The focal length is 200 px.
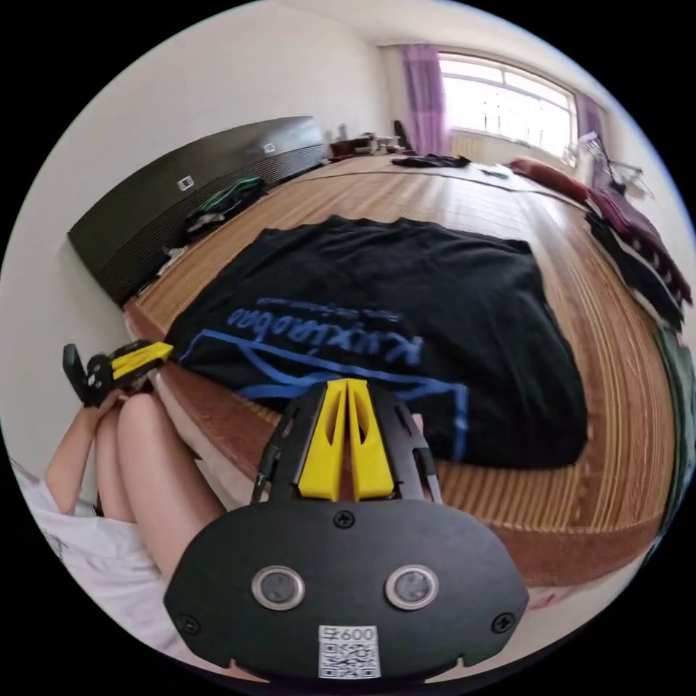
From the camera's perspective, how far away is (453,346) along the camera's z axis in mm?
202

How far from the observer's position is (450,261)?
276 millimetres

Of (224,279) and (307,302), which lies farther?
(224,279)

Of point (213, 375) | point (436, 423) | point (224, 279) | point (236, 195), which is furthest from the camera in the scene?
point (236, 195)

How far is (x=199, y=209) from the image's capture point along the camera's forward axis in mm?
869

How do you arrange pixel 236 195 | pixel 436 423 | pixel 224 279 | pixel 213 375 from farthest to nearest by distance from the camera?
pixel 236 195, pixel 224 279, pixel 213 375, pixel 436 423

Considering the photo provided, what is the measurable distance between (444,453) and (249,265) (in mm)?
490

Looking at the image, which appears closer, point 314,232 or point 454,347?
point 454,347

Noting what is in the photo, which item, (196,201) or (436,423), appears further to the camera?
(196,201)

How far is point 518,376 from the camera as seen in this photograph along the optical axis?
16.7cm

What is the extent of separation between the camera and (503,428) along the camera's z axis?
0.148 meters

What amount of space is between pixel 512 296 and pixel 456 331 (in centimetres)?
11.0

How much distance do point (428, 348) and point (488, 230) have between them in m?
0.378

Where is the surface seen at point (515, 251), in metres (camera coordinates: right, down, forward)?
(0.302, -0.191, 0.266)

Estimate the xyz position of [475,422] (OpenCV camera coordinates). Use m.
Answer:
(0.116, 0.059, 0.161)

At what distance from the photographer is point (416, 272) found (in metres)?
0.278

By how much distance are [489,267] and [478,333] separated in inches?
5.47

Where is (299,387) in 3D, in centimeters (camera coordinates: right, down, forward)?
(-5.4, 3.3, 22.2)

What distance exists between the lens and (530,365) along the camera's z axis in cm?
16.8

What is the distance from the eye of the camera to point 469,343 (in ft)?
0.655

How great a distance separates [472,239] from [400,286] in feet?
0.646

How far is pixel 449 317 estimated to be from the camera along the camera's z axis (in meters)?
0.223
